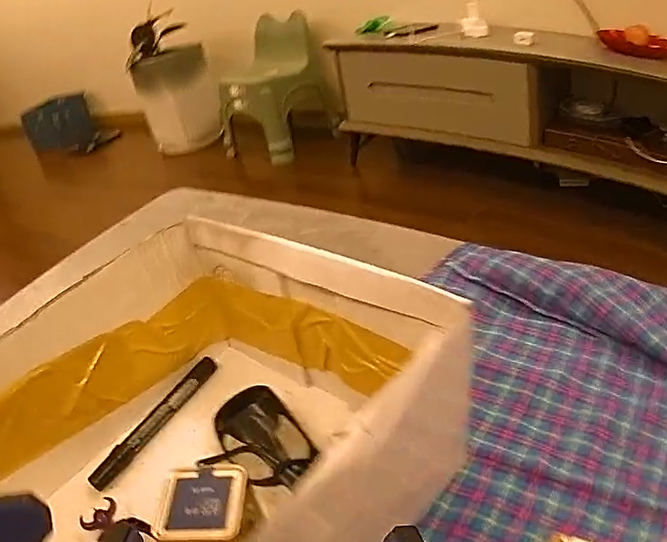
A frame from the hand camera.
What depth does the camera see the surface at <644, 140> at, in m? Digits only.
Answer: 1.32
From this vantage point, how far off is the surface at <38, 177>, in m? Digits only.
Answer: 2.65
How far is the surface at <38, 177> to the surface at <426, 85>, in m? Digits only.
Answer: 2.09
